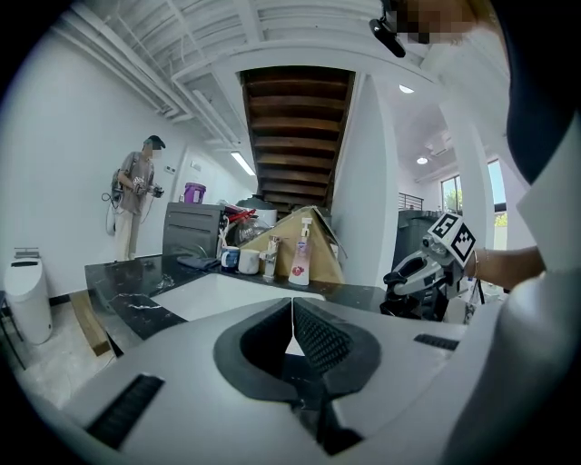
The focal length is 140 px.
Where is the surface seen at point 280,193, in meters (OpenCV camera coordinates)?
(-0.189, -0.723, 2.525)

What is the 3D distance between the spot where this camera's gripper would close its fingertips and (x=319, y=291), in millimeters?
394

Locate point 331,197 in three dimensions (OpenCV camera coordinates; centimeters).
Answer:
(78.4, -66.7, 253.1)

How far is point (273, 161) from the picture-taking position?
191.5 cm

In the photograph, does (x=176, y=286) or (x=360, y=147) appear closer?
(x=176, y=286)

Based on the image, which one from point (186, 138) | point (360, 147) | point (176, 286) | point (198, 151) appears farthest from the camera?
point (198, 151)

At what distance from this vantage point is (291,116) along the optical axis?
1.45 m

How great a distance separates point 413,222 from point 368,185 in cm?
46.1

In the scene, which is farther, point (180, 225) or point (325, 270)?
point (180, 225)

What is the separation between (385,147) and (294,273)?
1.00 m

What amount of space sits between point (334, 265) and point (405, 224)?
73.0 centimetres

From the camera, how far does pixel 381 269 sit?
0.74 meters

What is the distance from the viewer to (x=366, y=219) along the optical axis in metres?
1.02

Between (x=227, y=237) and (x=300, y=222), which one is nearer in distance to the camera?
(x=300, y=222)

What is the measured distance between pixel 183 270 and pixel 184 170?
2.44m

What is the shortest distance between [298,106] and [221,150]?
1918 millimetres

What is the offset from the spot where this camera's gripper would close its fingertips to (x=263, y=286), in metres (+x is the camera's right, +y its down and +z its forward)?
(-0.107, 0.145, 0.364)

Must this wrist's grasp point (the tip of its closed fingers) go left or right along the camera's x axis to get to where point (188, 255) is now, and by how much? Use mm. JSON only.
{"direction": "left", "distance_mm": 504}

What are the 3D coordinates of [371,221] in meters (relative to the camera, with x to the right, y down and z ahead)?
(0.596, -0.081, 0.925)

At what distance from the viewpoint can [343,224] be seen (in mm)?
1683

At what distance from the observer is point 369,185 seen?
3.268 feet

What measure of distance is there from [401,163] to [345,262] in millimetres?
4474

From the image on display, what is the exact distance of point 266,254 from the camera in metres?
0.45

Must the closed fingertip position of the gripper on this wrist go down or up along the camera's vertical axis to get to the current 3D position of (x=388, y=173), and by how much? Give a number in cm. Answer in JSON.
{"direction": "up", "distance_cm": 44.0}

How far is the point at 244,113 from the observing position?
4.972ft

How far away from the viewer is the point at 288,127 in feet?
4.91

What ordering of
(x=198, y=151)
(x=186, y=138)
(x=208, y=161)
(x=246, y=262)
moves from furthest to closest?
(x=208, y=161), (x=198, y=151), (x=186, y=138), (x=246, y=262)
